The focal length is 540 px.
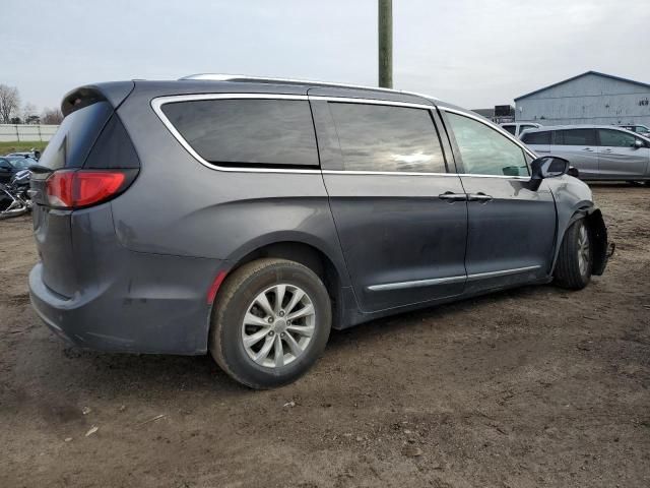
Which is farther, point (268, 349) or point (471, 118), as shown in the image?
point (471, 118)

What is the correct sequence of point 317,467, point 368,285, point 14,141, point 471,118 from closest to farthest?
point 317,467 < point 368,285 < point 471,118 < point 14,141

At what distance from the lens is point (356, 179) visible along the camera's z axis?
11.1ft

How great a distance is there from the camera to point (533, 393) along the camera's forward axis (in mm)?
3020

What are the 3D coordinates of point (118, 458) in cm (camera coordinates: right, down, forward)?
(-95, 98, 247)

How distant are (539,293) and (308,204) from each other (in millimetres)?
2892

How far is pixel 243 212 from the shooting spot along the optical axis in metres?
2.88

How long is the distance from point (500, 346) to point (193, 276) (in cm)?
219

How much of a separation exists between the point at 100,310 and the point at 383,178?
1877 mm

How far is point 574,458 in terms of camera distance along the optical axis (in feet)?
7.88

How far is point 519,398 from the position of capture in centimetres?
297

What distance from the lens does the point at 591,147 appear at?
48.4 ft

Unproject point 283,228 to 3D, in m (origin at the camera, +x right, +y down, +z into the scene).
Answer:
(-0.23, -0.09, 3.00)

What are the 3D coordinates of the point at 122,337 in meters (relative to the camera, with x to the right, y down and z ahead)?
(-1.02, 0.47, 2.72)

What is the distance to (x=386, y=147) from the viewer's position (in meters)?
3.61

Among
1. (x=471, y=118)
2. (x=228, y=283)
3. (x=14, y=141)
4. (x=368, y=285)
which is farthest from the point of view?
(x=14, y=141)

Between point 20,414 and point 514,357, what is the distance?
9.68ft

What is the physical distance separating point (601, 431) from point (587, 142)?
1405cm

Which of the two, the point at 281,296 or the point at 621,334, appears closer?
the point at 281,296

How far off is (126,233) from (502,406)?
214 centimetres

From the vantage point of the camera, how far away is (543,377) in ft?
10.6

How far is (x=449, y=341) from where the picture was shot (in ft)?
12.6

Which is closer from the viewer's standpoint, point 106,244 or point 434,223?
point 106,244
